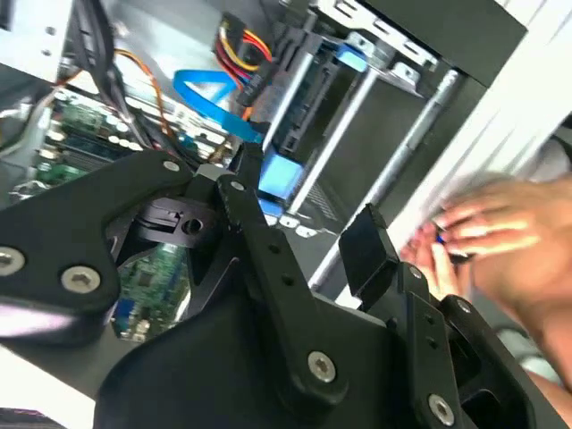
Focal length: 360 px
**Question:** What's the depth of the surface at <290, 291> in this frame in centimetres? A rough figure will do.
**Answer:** I'd estimate 8cm.

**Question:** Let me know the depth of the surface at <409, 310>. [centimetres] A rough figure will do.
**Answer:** It's roughly 9cm from the lens.

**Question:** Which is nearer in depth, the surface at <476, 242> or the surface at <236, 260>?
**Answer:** That would be the surface at <236, 260>.

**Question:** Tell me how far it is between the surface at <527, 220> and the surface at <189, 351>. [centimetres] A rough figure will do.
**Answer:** Straight line: 47cm.

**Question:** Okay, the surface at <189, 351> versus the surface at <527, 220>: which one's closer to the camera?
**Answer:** the surface at <189, 351>

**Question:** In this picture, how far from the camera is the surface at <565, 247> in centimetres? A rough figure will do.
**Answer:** Approximately 67cm.

